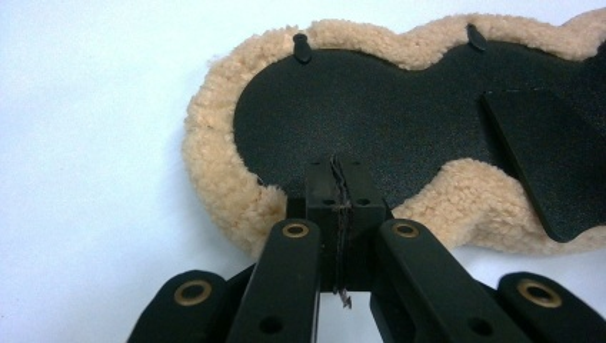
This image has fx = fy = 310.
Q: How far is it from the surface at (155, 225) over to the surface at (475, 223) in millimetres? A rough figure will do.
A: Between the surface at (155, 225) and the surface at (475, 223), the distance is 127 mm.
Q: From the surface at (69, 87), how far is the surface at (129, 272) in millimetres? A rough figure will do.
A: The estimated distance from the surface at (129, 272) to the surface at (69, 87) is 121 mm.
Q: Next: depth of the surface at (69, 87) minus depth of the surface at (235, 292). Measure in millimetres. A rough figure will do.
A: Seen from the camera, the surface at (69, 87) lies further off than the surface at (235, 292) by about 111 mm.
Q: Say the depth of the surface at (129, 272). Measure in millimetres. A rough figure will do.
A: The camera sees the surface at (129, 272) at a depth of 123 mm.
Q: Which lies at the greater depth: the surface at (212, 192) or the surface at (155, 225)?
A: For the surface at (212, 192) versus the surface at (155, 225), the deeper object is the surface at (155, 225).
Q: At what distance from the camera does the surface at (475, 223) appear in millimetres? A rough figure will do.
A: In this image, the depth of the surface at (475, 223) is roughly 107 mm.
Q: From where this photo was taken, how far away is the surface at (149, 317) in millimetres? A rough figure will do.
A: The surface at (149, 317) sits 53 mm from the camera.
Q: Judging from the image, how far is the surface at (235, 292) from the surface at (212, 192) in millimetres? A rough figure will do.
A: The estimated distance from the surface at (212, 192) to the surface at (235, 292) is 53 mm.
